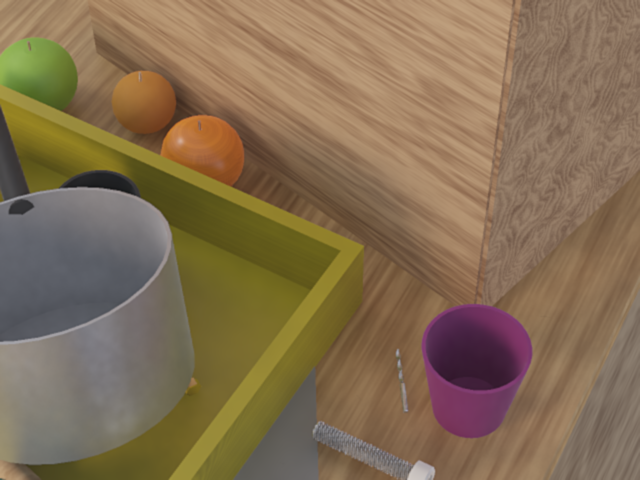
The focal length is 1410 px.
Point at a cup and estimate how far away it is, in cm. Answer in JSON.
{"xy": [474, 363], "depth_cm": 115.2}
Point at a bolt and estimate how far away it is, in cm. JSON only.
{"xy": [371, 454], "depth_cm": 109.7}
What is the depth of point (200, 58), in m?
1.282
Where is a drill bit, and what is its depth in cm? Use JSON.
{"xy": [401, 383], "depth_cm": 115.8}
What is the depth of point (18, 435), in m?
1.017
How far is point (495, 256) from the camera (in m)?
1.157
